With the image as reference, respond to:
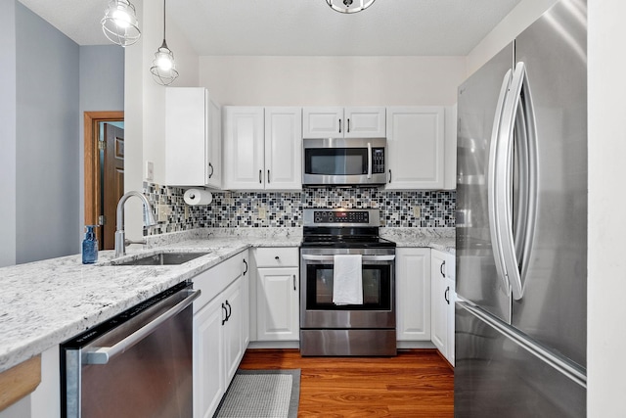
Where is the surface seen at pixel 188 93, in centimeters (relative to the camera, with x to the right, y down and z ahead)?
(-94, -87, 233)

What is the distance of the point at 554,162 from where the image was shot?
0.79m

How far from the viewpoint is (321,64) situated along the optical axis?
3.00 meters

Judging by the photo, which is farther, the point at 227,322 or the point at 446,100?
the point at 446,100

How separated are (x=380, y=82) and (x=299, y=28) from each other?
3.09 ft

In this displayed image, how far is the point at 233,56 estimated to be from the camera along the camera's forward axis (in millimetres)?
2994

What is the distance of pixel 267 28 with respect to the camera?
2547 millimetres

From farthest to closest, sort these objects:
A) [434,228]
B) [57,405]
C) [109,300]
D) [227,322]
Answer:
[434,228]
[227,322]
[109,300]
[57,405]

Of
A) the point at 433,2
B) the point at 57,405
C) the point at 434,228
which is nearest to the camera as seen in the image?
the point at 57,405

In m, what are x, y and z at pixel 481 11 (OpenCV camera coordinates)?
(1.27, -1.49, 2.32)

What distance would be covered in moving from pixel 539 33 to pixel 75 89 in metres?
3.55

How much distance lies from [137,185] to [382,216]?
82.3 inches

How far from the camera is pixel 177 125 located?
233 centimetres

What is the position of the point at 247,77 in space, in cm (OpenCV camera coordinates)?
(-63, -128, 300)

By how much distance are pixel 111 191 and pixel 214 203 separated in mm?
1124

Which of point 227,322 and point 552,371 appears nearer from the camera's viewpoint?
point 552,371

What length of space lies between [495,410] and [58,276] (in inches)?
62.5

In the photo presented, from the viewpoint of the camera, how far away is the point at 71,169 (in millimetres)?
2848

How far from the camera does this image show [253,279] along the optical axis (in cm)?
246

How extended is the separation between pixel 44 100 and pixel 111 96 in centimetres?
50

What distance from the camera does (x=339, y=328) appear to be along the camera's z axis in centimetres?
241

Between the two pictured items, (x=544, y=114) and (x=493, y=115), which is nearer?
(x=544, y=114)

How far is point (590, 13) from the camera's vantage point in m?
0.58
